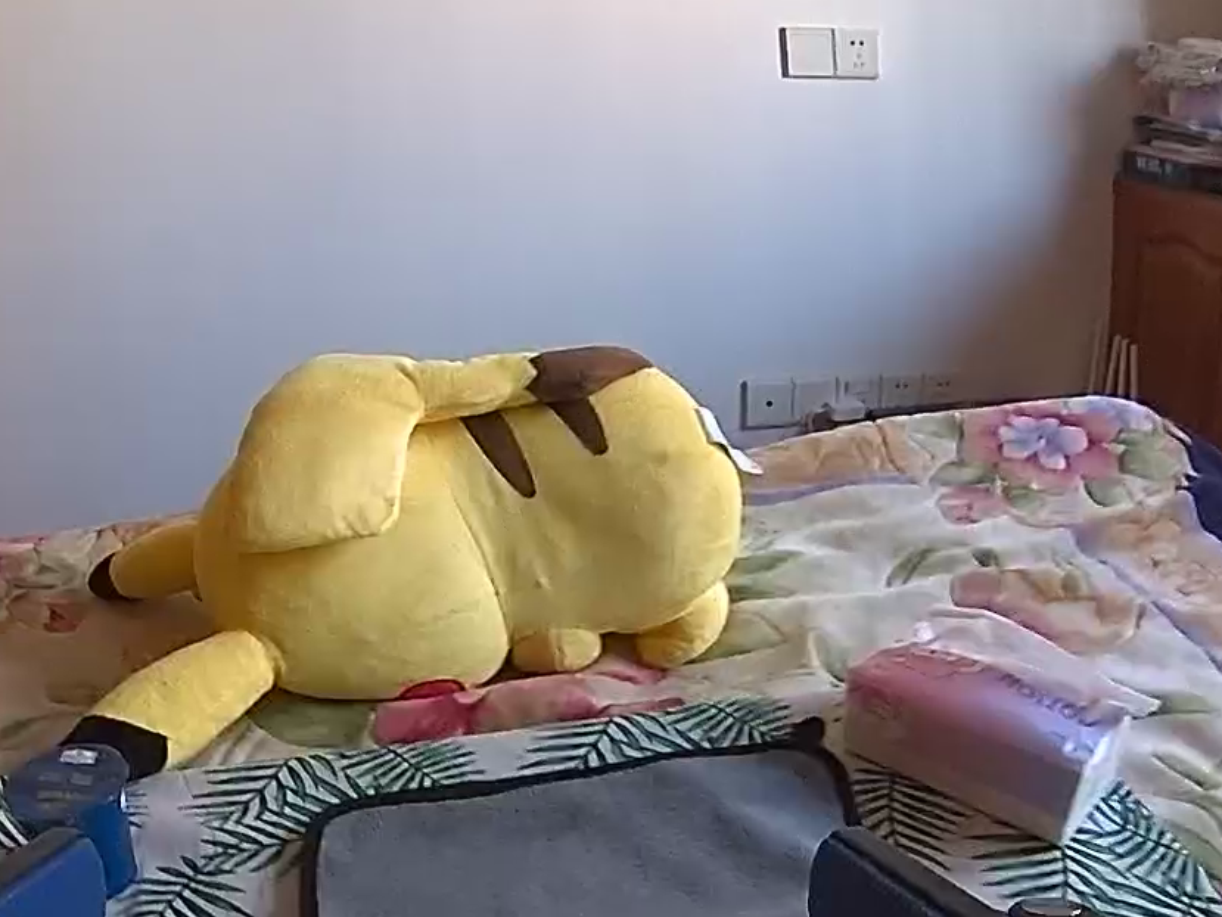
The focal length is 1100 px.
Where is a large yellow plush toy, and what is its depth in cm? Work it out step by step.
Location: (400, 525)
Endpoints: (363, 356), (429, 679)
Apparent size = √((429 − 363)² + (679 − 356)²) = 330 px
Physical size ≈ 22.0 cm
Distance from the camera = focal length × physical size / apparent size = 1100 × 22.0 / 330 = 73.3 cm
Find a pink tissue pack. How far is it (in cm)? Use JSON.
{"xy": [1014, 737], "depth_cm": 52.0}
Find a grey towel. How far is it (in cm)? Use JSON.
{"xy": [621, 891], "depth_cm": 51.4}
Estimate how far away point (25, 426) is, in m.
1.707
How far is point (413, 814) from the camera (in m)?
0.589
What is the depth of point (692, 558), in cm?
74.1
